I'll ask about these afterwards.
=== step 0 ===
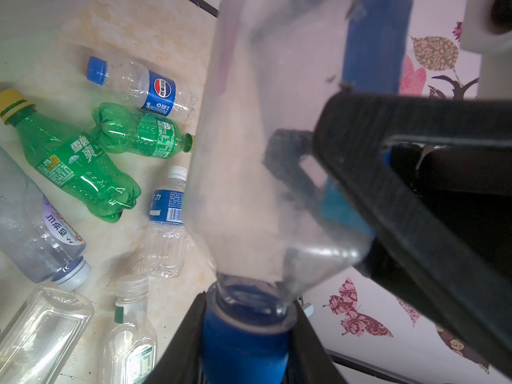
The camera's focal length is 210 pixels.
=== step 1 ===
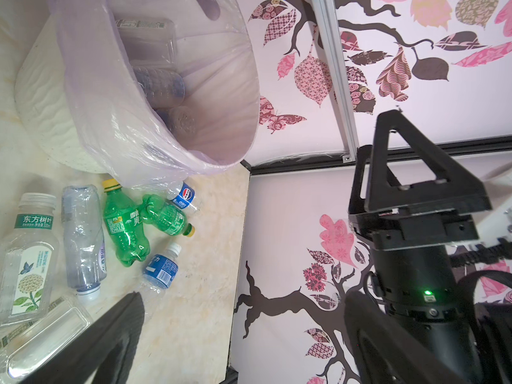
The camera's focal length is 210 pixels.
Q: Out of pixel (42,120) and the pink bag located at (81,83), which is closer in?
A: The pink bag located at (81,83)
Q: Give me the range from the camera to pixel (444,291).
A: Approx. 7.1 in
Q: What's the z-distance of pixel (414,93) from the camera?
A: Approx. 21.0 in
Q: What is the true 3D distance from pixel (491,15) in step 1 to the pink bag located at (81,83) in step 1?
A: Approx. 23.6 in
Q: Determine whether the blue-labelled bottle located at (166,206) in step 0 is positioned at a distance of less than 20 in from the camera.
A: Yes
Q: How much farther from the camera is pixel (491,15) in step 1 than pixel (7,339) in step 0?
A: 7.3 in
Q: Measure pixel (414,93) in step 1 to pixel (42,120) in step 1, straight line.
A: Approx. 28.8 in
